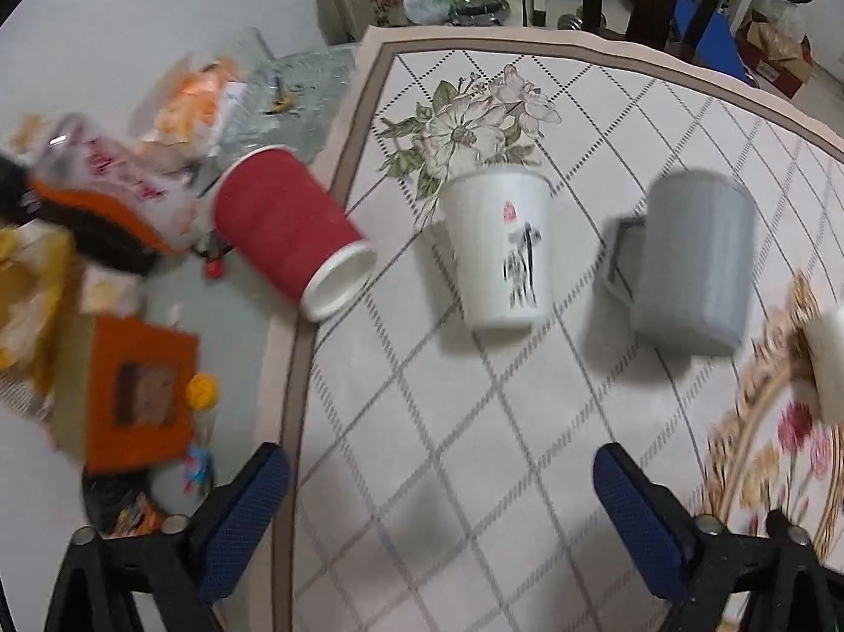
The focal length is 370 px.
If the red paper cup at (x=291, y=234) were pushed sideways until it fit snugly against the grey mug, which way would it travel in the photo, right or left? -> Right
If the photo were rotated 180 degrees, would the grey mug be to the left or right of the white printed cup at (x=503, y=252)? -> Left
Would turning the camera right reduce the error in centring the orange box at (x=131, y=385)? -> No
Suppose the red paper cup at (x=291, y=234) is to be moved into the white printed cup at (x=503, y=252)'s column of the photo. Is the needed shift toward the right? -> Yes
To move the orange box at (x=131, y=385) away from the middle of the image, do I slide it right or left? -> Left
